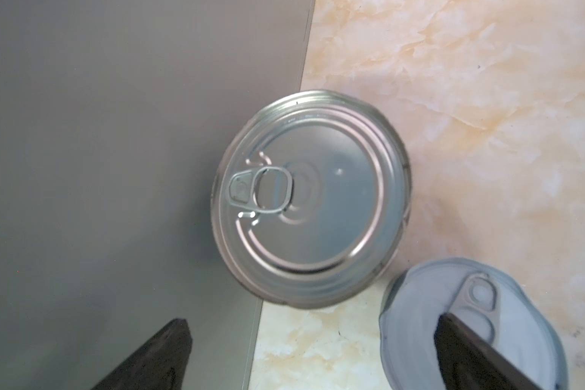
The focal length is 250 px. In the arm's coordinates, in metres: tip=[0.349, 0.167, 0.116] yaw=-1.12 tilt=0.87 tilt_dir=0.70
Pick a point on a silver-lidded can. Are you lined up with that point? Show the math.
Silver-lidded can: at (312, 200)
Spot straight below the gripper: (349, 308)
Offset right in the picture ≈ 0.003 m
Offset up in the picture ≈ 0.044 m
Picture right, in the arm's axes = (cos(yaw), sin(yaw)) = (cos(-1.12), sin(-1.12)) = (0.436, -0.900)
Picture up, in the arm's axes = (-sin(yaw), cos(yaw)) = (0.900, 0.436)
Move = offset right × picture right + offset up × picture up = 0.003 × (0.436, -0.900) + 0.044 × (0.900, 0.436) = (0.041, 0.016) m
New position = tip + move = (0.349, 0.167) + (0.041, 0.016) = (0.390, 0.183) m
Distance to move = √(0.041² + 0.016²) = 0.044 m
Lined up (within 0.02 m)? 0.044 ≥ 0.02, so no
